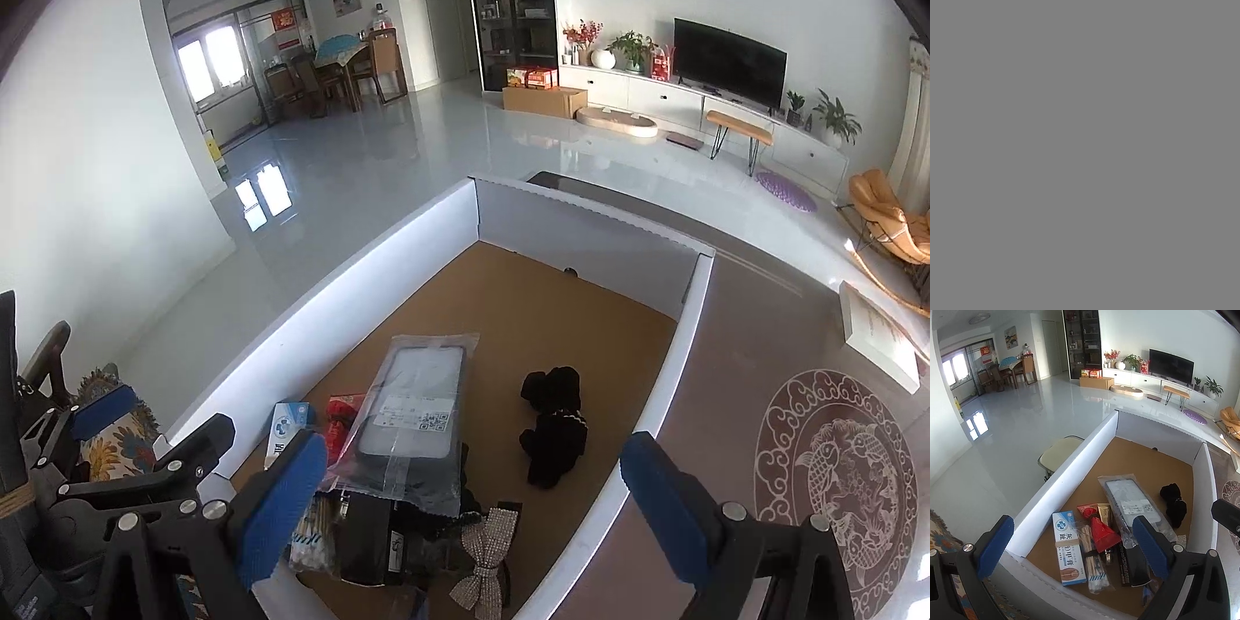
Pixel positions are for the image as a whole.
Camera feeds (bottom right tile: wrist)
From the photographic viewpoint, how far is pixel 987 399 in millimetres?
3003

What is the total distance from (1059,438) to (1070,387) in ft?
6.156

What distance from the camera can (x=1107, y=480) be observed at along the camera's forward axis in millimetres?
334

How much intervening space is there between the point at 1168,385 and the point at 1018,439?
8.615 ft

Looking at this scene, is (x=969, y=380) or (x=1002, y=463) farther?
(x=969, y=380)

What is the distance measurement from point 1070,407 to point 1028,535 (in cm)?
208.0

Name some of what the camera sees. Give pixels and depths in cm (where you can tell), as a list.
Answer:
- cream stool (1058, 453): 100.1 cm
- patterned cushion (930, 534)
- TV (1170, 366)
- blue-and-white medicine carton (1068, 549): 22.5 cm
- white-walled box (1066, 475): 27.4 cm
- black box (1133, 565): 17.6 cm

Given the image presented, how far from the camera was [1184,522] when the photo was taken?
0.889ft

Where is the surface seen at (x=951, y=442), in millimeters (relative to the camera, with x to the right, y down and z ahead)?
(-1479, -299, 1118)

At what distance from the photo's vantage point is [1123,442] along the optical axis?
18.62 inches

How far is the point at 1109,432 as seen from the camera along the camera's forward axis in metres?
0.421

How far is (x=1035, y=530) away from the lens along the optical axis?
235mm

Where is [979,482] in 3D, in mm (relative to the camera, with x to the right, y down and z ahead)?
(-990, 152, 1120)

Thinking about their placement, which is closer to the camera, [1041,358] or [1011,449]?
[1011,449]

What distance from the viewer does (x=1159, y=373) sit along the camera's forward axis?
2.137 m

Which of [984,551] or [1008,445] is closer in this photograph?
[984,551]

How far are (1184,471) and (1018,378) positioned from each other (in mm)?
4494

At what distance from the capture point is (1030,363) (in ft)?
10.077
